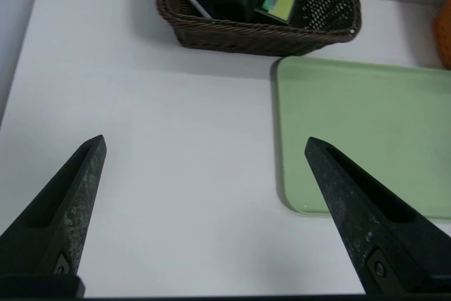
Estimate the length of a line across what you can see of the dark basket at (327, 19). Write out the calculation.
Actual span: about 27.0 cm
Edge pixels: (173, 28), (360, 28)
Span in pixels = 360 - 173 = 187 px
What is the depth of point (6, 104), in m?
0.453
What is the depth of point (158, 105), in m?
0.431
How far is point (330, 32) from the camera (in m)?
0.375
